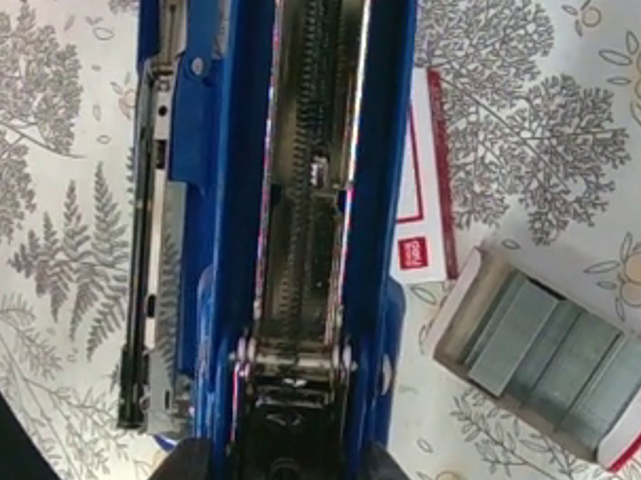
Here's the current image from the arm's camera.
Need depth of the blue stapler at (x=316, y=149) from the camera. About 12 centimeters from the camera.
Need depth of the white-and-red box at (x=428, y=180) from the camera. About 30 centimeters from the camera.
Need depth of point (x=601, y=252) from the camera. About 28 centimeters from the camera.
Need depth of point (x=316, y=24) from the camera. About 12 centimeters from the camera.
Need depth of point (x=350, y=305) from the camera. About 13 centimeters from the camera.
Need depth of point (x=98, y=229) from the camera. About 39 centimeters from the camera.
